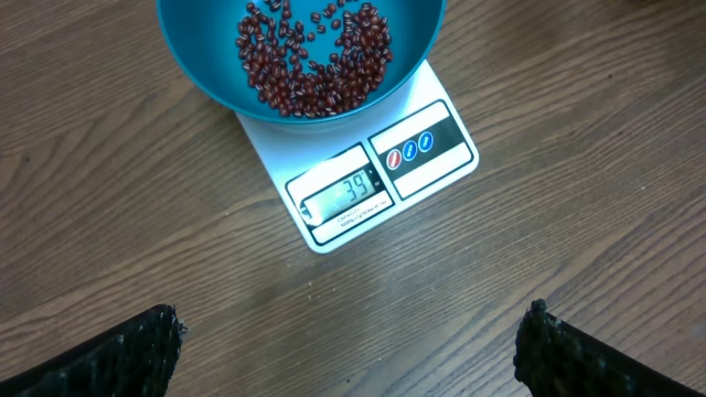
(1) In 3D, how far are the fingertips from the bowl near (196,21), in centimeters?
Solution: 22.6
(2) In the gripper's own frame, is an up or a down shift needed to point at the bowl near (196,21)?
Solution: up
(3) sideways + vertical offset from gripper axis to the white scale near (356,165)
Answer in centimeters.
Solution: right: 0.2 / down: 2.6
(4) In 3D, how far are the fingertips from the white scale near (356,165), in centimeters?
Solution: 19.0
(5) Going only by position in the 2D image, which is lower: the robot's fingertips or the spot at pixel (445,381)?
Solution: the spot at pixel (445,381)
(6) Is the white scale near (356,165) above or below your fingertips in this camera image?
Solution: above
